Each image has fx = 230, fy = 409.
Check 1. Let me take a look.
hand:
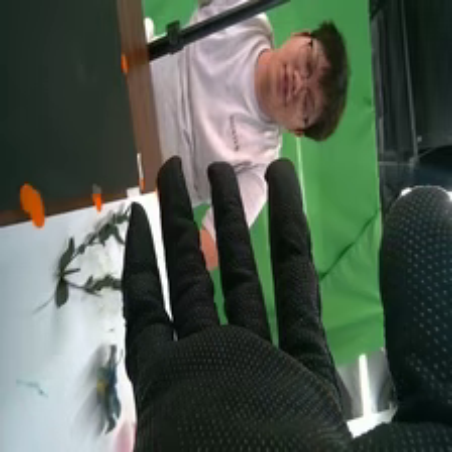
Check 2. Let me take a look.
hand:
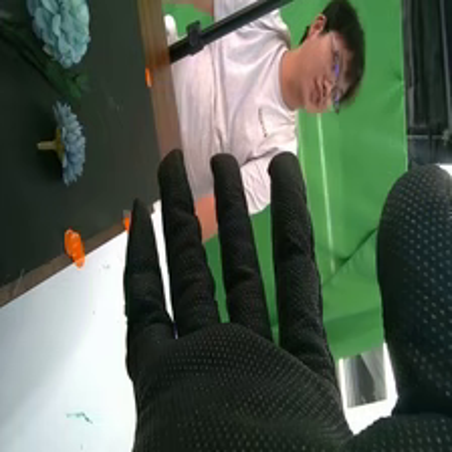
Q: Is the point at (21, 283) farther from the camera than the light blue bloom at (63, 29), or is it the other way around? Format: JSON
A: {"value": "light blue bloom at (63, 29)"}
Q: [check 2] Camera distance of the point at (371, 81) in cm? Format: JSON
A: {"value_cm": 135.1}
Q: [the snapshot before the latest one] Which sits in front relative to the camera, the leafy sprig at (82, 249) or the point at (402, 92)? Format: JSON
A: {"value": "leafy sprig at (82, 249)"}
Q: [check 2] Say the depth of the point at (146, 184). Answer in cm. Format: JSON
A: {"value_cm": 33.1}
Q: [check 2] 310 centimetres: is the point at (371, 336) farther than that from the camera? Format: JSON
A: {"value": false}
